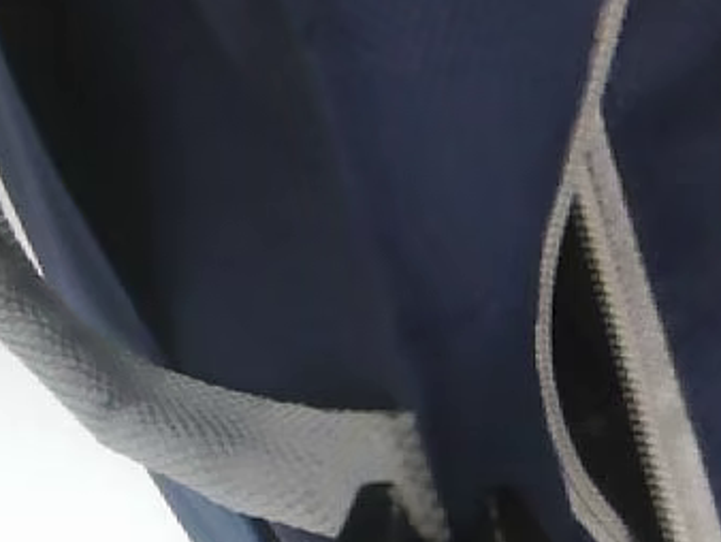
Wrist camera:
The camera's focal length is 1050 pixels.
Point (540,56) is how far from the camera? 9 centimetres
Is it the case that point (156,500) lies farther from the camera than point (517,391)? Yes
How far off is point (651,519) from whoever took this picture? 11 centimetres
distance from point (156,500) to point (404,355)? 23 centimetres
